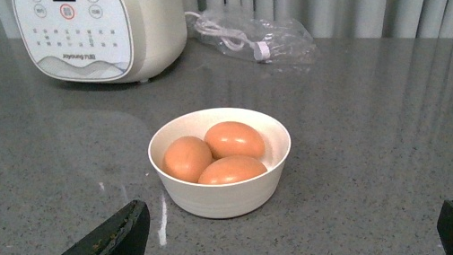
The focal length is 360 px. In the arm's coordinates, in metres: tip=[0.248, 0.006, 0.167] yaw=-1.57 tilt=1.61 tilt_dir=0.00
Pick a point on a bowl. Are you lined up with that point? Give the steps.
Bowl: at (220, 196)
Where the gripper would land if lowered vertically: below the image
Gap right in the image ≈ -0.038 m
Gap up in the image ≈ 0.128 m
Image right, in the arm's axes = (cos(yaw), sin(yaw)) = (cos(-1.57), sin(-1.57)) = (0.001, -1.000)
Image up, in the arm's axes = (-sin(yaw), cos(yaw)) = (1.000, 0.001)
Move = gap right × image right + gap up × image up = -0.038 × (0.001, -1.000) + 0.128 × (1.000, 0.001) = (0.128, 0.038) m
Goal = tip + move = (0.248, 0.006) + (0.128, 0.038) = (0.376, 0.044) m
Length of the move = √(0.128² + 0.038²) = 0.134 m
Lined up (within 0.02 m)? 0.134 ≥ 0.02, so no
